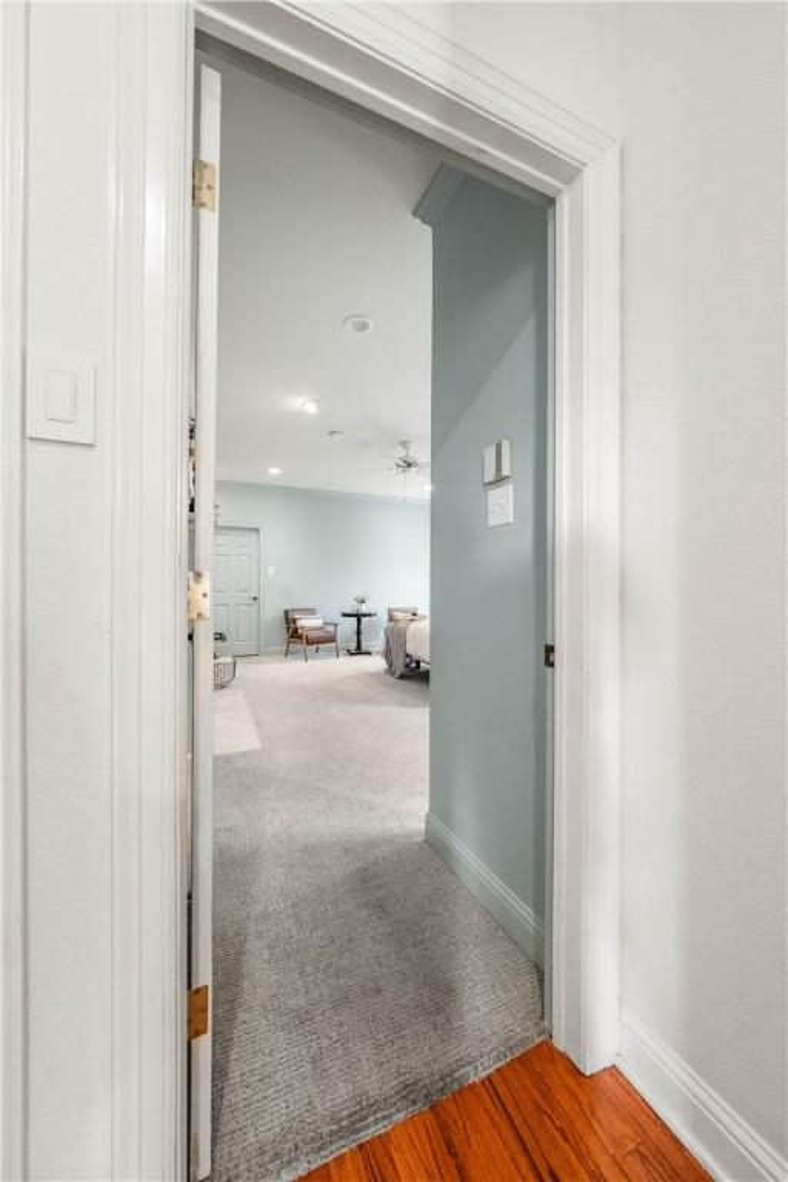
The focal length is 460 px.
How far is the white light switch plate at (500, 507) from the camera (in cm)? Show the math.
Endpoints: (500, 483), (501, 526)
Actual size ≈ 14.1 cm
Apparent size = √((501 − 500)² + (526 − 483)²) = 43 px
Depth = focal length × actual size / apparent size = 460 × 14.1 / 43 = 150.8 cm
